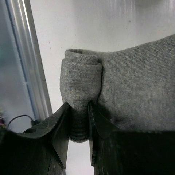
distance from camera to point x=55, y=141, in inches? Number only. 2.6
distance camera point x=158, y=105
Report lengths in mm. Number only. 105
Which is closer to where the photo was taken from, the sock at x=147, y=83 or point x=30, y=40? sock at x=147, y=83
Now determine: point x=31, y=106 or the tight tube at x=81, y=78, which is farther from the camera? point x=31, y=106
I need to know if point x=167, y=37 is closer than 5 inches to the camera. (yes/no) Yes.
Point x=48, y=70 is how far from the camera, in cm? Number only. 21.5
